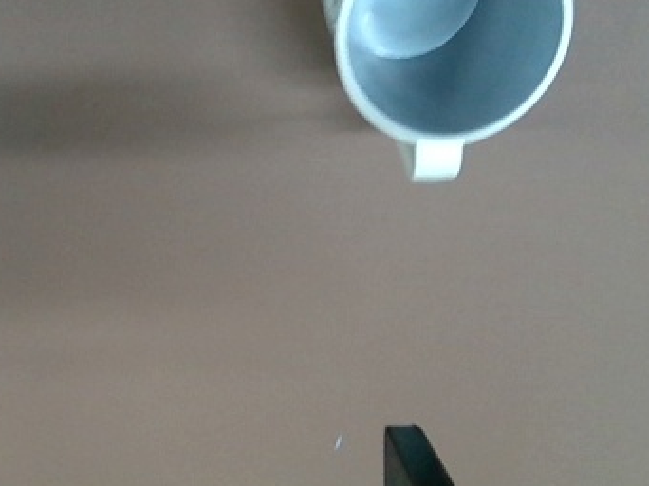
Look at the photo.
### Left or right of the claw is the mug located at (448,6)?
right

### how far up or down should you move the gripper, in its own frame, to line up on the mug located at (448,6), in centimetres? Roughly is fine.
up 12

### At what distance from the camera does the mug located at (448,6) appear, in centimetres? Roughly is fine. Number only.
34

